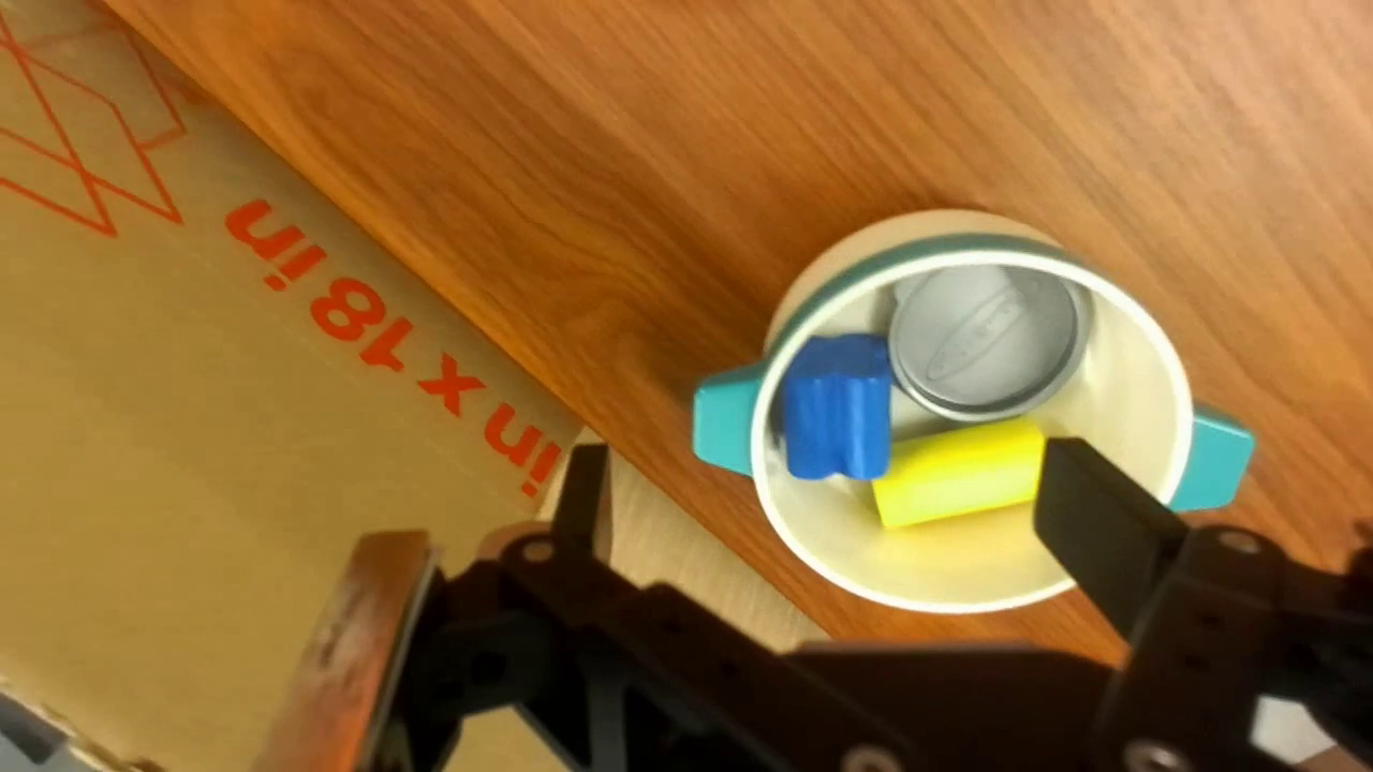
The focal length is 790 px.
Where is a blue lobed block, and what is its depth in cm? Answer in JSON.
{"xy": [837, 382], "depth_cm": 25.9}
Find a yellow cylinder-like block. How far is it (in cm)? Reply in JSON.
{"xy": [965, 470], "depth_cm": 28.0}
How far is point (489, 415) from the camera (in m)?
0.330
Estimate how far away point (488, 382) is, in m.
0.339
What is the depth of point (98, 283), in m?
0.248
